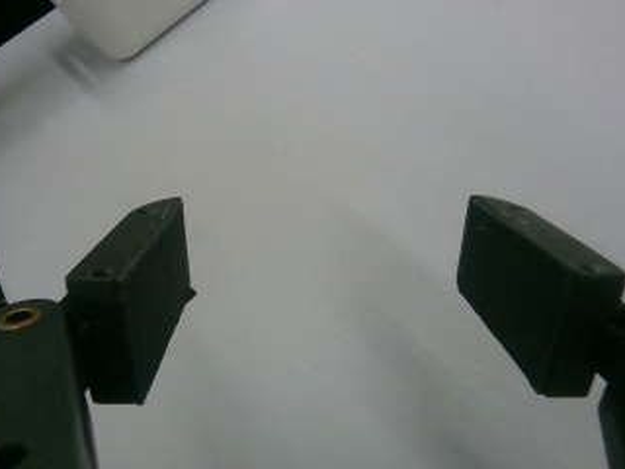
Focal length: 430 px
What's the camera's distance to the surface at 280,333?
6.7 in
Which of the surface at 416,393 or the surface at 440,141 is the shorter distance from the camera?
the surface at 416,393
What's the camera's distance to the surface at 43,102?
14.1 in
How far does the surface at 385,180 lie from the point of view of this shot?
7.8 in
